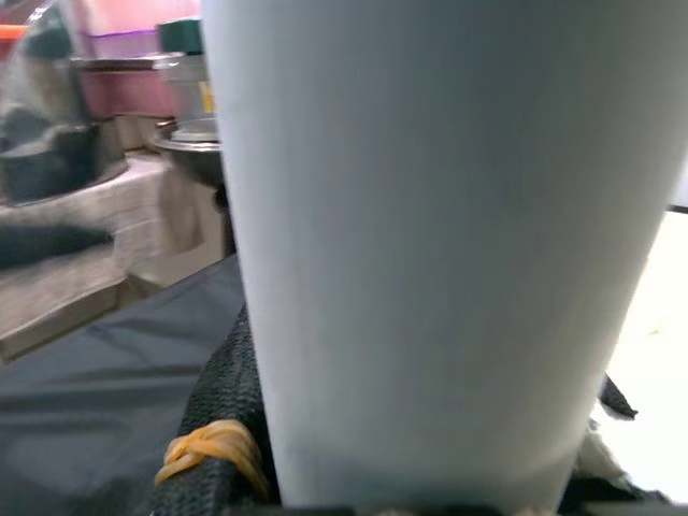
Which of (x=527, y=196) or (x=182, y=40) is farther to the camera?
(x=182, y=40)

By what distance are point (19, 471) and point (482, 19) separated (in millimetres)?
342

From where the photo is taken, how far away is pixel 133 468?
26.3cm

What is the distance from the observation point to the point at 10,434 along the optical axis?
28.5 centimetres

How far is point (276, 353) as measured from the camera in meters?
0.062

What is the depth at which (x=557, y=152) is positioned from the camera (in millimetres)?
41

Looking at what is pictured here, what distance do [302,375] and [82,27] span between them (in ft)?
3.438

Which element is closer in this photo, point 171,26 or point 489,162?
point 489,162

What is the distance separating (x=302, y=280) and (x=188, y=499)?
0.037 metres

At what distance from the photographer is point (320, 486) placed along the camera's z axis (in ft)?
0.228

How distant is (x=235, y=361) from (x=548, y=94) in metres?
0.060

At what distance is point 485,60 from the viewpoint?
0.037 m

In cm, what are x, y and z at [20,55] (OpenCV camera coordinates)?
(-57.4, -34.8, 77.1)

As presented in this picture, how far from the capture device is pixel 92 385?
32.4 cm

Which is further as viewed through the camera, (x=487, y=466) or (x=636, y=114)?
(x=487, y=466)

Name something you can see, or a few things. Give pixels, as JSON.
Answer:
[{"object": "yellow band", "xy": [213, 453]}]

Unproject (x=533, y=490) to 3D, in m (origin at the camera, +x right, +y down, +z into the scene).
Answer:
(0.029, 0.036, 0.065)

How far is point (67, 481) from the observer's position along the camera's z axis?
25.6 centimetres
